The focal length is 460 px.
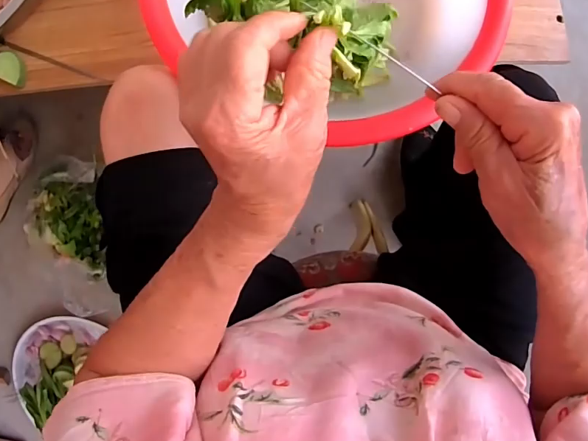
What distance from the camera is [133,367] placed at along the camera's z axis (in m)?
0.286

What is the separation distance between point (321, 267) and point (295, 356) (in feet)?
0.652

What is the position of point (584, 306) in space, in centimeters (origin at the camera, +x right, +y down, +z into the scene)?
(18.2, 6.2, 24.0)

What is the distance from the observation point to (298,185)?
236 millimetres

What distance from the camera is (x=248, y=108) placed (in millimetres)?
202

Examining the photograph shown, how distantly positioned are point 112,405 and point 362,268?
326mm

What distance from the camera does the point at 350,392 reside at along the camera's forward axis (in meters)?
0.290

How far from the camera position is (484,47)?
0.374 m

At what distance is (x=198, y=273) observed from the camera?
0.280 meters

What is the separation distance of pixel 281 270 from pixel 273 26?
0.353 metres

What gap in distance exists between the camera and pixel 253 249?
0.268 m

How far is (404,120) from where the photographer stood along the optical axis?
0.380 meters

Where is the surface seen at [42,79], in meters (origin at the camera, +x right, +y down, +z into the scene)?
(-0.324, -0.173, 0.498)

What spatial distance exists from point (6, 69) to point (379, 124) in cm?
47.3

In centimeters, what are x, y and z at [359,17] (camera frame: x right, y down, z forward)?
(4.7, -13.5, 28.4)

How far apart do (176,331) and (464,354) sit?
20.8cm

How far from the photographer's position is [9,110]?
758mm

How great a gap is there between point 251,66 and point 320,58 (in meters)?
0.041
